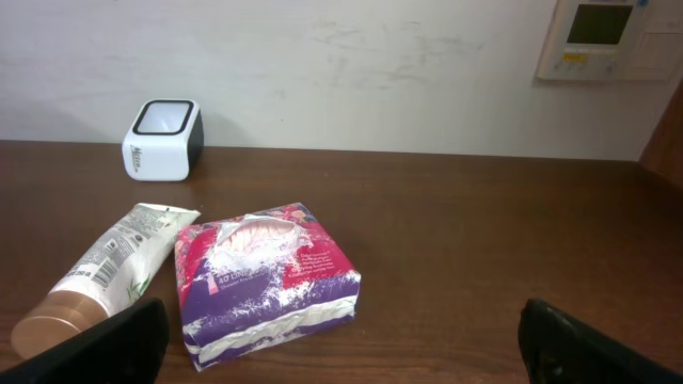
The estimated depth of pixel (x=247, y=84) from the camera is 58 cm.
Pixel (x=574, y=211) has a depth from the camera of 48 cm.
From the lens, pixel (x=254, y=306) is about 24 cm away.
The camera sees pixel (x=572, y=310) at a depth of 32 cm.
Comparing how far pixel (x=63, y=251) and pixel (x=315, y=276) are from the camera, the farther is pixel (x=63, y=251).
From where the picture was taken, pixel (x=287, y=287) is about 25 cm away.
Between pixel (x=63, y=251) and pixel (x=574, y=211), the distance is 64 cm.
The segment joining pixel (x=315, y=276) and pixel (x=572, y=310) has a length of 25 cm.
